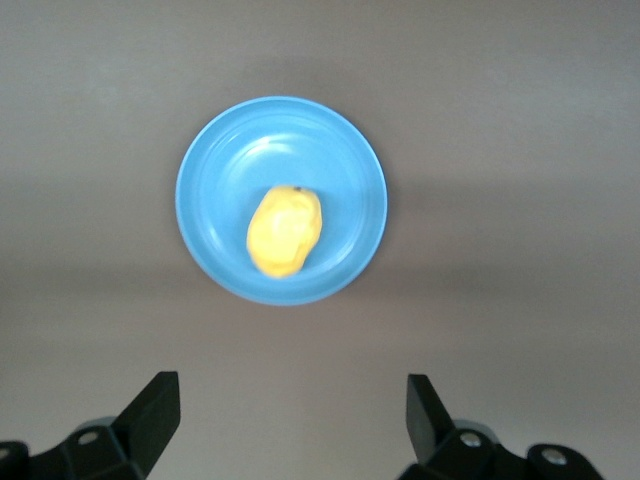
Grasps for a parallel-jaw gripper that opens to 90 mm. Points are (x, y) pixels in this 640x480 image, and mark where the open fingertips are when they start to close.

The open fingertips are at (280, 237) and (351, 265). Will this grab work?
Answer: No

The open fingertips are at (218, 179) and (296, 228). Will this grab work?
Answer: No

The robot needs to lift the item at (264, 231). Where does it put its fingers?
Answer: [[244, 210], [325, 247]]

